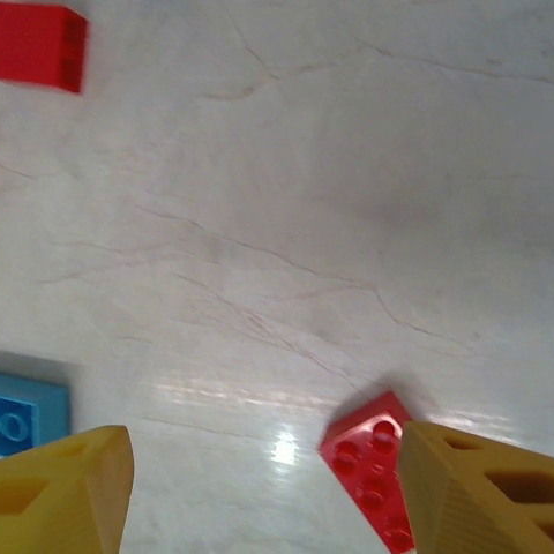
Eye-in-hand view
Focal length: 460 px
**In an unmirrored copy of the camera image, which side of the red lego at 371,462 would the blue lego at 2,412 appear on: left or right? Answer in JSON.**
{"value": "left"}

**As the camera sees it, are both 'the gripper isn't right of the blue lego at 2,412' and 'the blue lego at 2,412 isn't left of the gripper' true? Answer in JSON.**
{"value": "no"}

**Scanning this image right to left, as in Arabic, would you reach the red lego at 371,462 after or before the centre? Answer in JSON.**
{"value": "before"}

